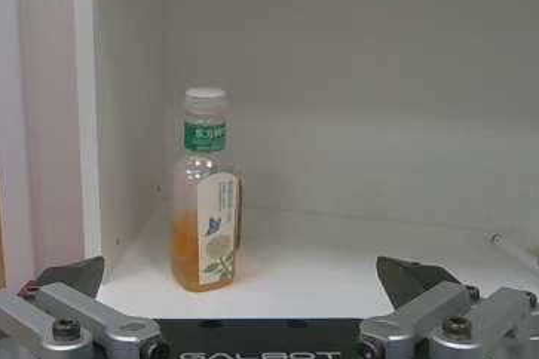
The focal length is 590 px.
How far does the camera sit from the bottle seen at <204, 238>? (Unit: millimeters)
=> 575 mm
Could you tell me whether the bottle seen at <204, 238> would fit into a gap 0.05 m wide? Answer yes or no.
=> No
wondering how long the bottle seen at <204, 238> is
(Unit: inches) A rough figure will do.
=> 8 in
